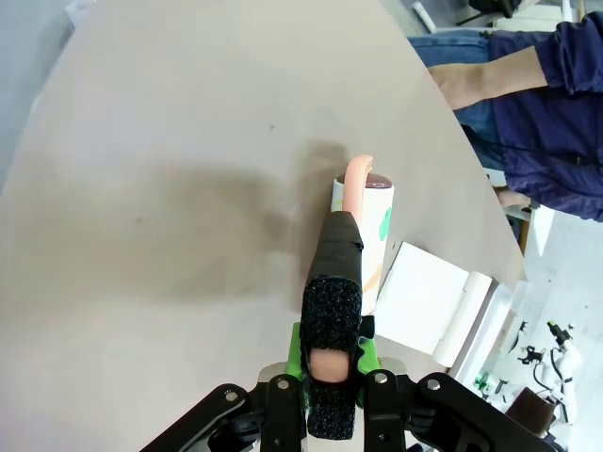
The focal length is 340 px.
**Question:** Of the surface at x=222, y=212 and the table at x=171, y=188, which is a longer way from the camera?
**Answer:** surface at x=222, y=212

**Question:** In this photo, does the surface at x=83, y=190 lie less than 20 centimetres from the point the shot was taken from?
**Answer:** yes

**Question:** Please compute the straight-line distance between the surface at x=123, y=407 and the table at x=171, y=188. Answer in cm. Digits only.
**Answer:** 14.1

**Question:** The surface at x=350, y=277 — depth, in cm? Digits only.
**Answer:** 11.7

